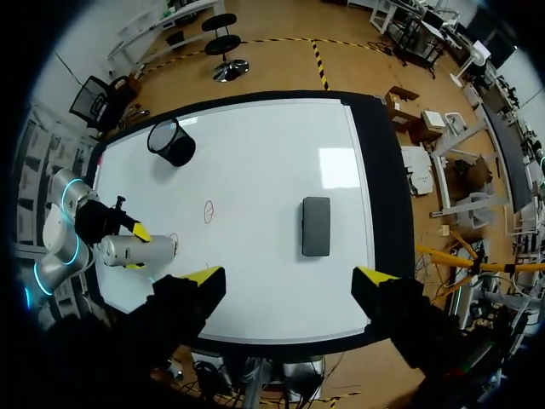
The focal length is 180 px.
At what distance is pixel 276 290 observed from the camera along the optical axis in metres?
0.336

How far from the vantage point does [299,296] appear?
0.333 metres

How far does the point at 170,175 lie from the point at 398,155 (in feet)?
1.894

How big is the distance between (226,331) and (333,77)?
1891 mm

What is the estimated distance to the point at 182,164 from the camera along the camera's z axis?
379mm

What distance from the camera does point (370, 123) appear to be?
397 millimetres

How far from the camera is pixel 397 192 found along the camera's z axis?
1.204 feet

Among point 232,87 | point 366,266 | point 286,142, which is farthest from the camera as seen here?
point 232,87

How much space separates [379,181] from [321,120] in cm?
19.9

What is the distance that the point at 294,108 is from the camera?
401mm

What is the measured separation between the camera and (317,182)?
1.215ft

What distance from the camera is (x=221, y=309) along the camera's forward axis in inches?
12.95

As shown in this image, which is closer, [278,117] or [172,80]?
[278,117]

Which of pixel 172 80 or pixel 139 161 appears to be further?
pixel 172 80

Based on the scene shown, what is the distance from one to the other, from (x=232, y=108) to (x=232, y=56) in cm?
178.4

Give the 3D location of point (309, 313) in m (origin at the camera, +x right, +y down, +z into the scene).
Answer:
(0.051, 0.229, 0.327)

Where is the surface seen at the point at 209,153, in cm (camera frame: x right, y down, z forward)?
(-17.9, -12.0, 38.4)

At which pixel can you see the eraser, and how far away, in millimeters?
(316, 224), 322 millimeters
